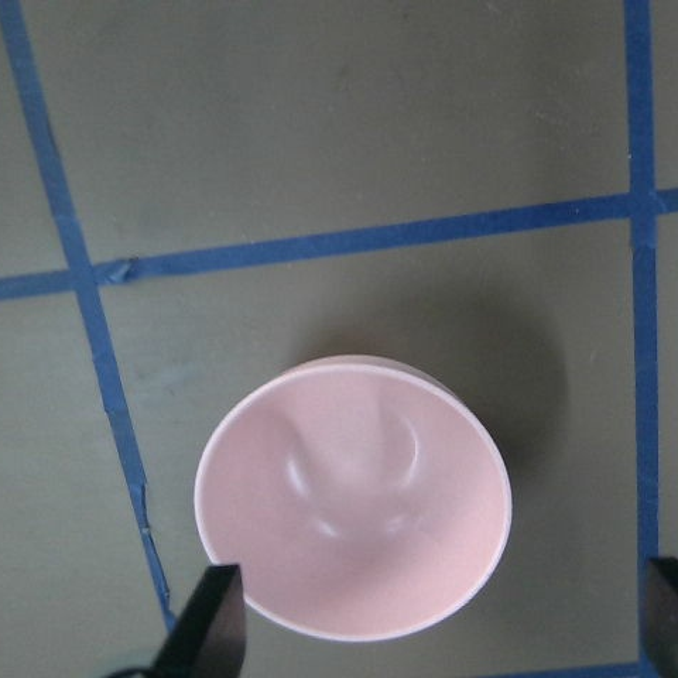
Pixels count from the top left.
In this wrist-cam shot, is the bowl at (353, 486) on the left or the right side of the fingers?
Confirmed: left.
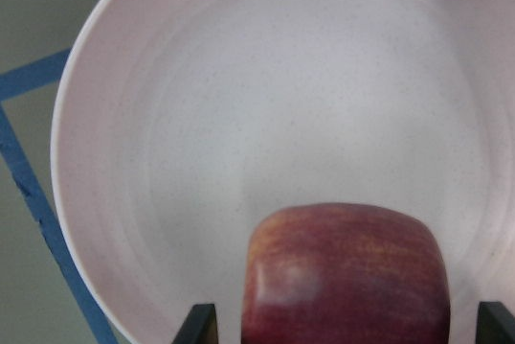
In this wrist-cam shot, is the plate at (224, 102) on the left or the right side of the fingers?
Confirmed: left.
